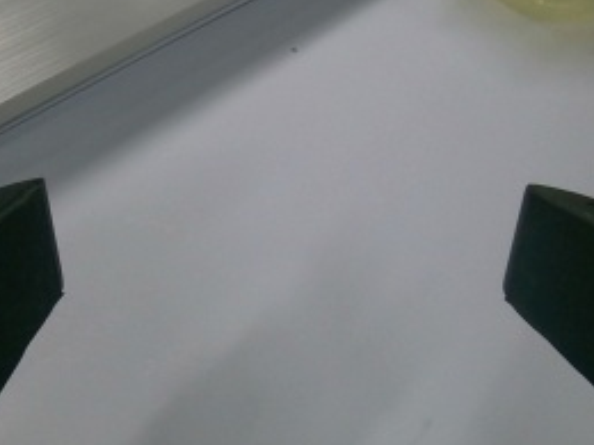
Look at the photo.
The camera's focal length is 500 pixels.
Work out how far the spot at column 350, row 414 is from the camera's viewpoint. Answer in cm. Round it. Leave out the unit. 15
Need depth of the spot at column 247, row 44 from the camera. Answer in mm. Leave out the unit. 250
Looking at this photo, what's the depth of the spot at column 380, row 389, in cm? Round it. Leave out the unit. 16
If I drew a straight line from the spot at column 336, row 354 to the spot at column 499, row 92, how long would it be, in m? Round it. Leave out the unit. 0.16
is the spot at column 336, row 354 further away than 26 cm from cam Nope
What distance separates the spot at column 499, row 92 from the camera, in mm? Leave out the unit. 245
